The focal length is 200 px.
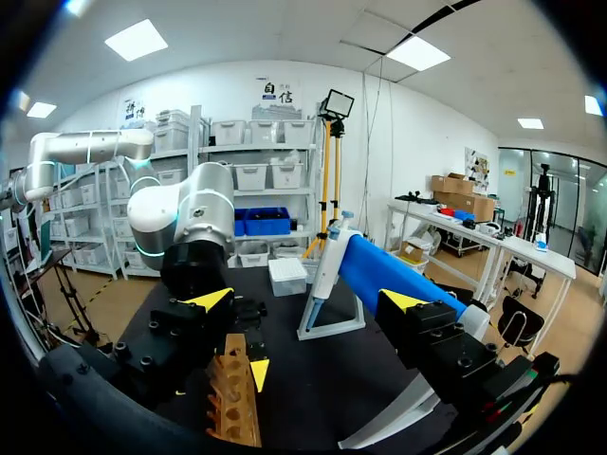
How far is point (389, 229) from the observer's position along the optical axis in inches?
102.93

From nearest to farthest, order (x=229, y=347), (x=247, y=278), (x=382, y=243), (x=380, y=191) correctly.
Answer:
(x=229, y=347) < (x=247, y=278) < (x=380, y=191) < (x=382, y=243)

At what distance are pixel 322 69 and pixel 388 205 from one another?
200.0cm

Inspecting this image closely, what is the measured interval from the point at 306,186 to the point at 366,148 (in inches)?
39.31

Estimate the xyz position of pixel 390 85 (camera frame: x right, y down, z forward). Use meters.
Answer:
(1.253, -2.066, 2.331)

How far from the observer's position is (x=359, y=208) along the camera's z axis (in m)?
2.63

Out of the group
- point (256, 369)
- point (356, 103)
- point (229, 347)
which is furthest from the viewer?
point (356, 103)

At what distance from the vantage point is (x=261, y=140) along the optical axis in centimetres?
170.5

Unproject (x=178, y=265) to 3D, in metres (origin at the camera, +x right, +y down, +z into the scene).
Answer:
(-0.116, 0.040, 0.150)

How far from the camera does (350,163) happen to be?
2.46m

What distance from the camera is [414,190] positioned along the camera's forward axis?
2815 millimetres

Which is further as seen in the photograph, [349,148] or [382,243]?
[382,243]

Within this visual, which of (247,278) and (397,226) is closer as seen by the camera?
(247,278)

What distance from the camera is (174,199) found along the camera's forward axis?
28.7cm

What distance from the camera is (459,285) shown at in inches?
67.44

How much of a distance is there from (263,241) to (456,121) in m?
4.13

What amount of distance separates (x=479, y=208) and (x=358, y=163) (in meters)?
2.00

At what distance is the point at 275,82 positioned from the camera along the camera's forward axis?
2006 millimetres

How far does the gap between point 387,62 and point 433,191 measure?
2213 mm

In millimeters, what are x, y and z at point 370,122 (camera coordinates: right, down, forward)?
(854, -1352, 2397)

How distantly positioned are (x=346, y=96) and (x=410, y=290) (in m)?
1.75

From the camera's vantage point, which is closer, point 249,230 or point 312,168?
point 249,230

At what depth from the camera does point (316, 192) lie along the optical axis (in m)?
1.88
